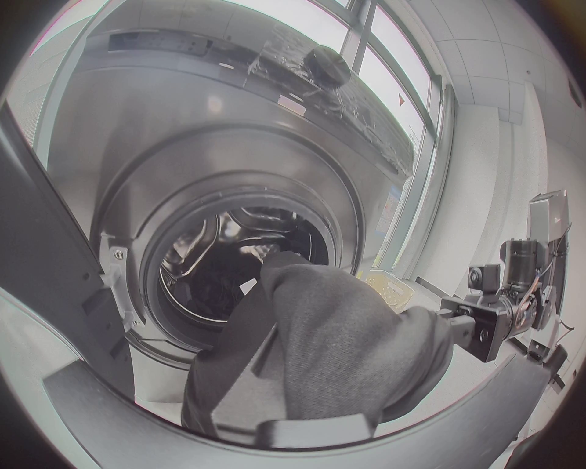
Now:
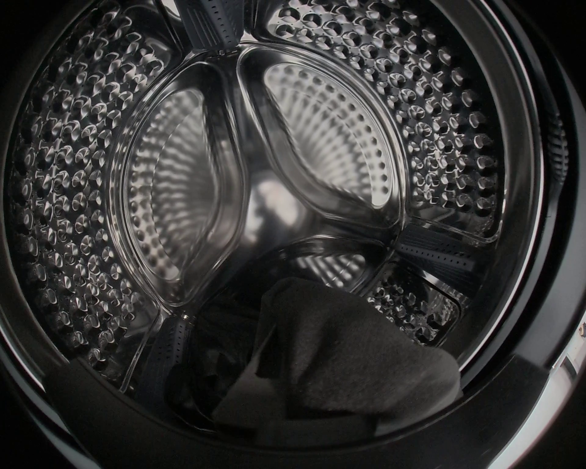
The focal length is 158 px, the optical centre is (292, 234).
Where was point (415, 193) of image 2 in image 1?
[301, 216]
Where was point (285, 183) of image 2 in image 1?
[233, 219]
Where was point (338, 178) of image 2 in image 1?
[258, 213]
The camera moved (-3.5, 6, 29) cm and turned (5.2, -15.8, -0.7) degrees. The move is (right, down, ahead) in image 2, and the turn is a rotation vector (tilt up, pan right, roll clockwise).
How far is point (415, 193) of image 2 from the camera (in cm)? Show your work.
Same point in image 1: (301, 216)
Lens distortion: too large to triangulate
Depth by eye ~ 22.8 cm
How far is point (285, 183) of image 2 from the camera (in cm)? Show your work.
Same point in image 1: (233, 219)
Lens distortion: small
With the camera's turn undone = (233, 219) rotated by (-5.2, 15.8, 0.7) degrees = (279, 234)
Parallax in y = 234 - 183 = 51 px
Pixels from centre = 234 - 234 = 0 px
Depth = (focal length * move down - pixels from centre * move ahead) / parallax = (158 * 6 - 0 * 29) / 51 = (948 - 0) / 51 = 948 / 51 = 18.6 cm
